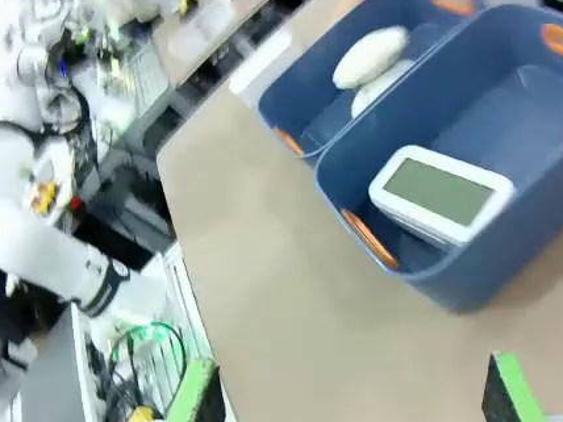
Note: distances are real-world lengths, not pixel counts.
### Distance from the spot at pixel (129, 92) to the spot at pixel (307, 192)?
69.7 in

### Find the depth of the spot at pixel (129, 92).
83.6 in

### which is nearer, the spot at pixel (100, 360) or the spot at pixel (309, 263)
The spot at pixel (309, 263)

